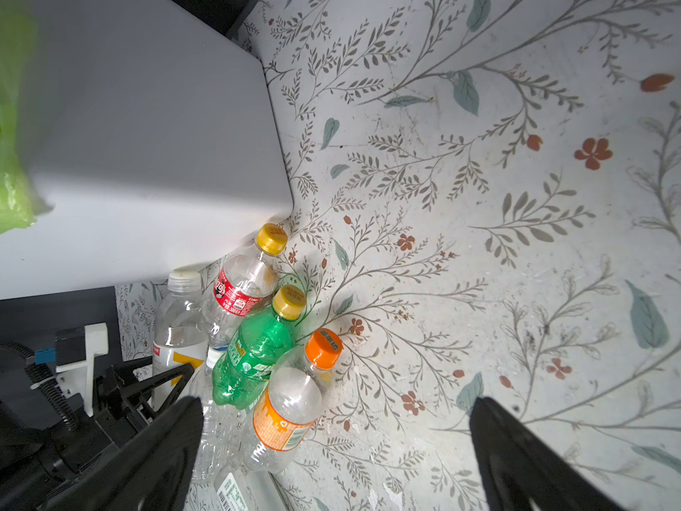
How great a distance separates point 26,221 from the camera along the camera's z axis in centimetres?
16.1

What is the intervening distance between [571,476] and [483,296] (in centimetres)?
15.5

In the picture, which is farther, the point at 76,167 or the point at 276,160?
the point at 276,160

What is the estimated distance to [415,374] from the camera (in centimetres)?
24.2

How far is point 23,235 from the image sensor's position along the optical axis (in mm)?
189

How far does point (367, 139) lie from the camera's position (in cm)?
26.2

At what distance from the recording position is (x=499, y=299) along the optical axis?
0.665ft

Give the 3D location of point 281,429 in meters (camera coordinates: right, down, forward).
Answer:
(-0.054, 0.148, 0.263)

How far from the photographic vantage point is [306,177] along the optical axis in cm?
31.0

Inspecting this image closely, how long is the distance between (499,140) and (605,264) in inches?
3.80

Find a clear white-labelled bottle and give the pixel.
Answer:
(175, 318)

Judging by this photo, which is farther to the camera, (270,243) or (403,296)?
(270,243)

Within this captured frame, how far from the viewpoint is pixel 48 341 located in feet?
2.125

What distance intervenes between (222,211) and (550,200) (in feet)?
0.822

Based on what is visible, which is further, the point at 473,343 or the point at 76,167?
the point at 473,343

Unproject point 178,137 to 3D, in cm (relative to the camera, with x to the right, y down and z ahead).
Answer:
(-13.0, -8.8, 22.6)

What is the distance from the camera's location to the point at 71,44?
0.591ft

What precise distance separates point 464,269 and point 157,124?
0.834 ft
